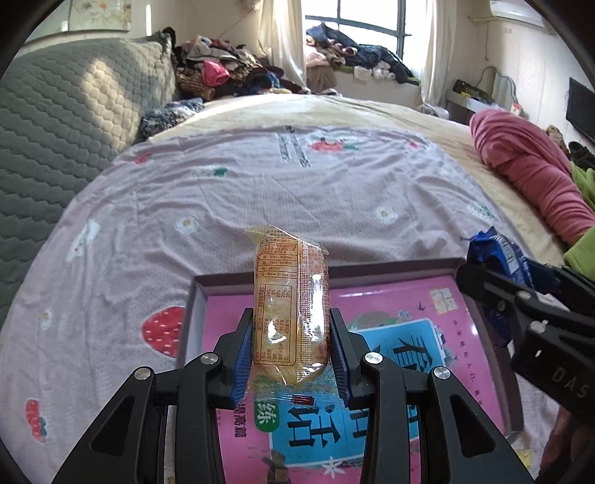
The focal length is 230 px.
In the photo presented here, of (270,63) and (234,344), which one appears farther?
(270,63)

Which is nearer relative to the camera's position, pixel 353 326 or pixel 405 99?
pixel 353 326

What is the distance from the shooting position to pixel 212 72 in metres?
1.00

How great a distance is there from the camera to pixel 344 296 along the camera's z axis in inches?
8.83

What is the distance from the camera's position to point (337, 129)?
1.850 ft

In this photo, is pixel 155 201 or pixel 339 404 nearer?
pixel 339 404

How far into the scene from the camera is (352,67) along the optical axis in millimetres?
1768

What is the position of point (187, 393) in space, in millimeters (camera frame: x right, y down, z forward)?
(-33, 43, 56)

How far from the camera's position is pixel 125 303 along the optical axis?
0.21 meters

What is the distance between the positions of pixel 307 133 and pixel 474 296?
0.55 meters

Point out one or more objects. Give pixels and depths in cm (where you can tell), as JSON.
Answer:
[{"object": "orange-yellow wrapped cake", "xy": [290, 298], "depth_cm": 11.2}, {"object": "grey quilted headboard", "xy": [56, 111]}, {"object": "lilac strawberry-print sheet", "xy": [298, 179], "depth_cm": 35.7}, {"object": "rolled pink blanket", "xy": [528, 167]}, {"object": "pink box lid", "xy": [408, 309], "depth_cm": 21.3}, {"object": "blue packet", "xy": [494, 253]}]

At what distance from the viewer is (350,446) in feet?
0.43

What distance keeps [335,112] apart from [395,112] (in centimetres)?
39.2

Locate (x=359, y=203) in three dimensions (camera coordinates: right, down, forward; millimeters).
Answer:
(95, -75, 316)

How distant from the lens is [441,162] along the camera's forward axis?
462mm

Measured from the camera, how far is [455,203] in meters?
0.34

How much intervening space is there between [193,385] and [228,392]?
1.2 centimetres

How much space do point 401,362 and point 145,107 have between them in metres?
1.20
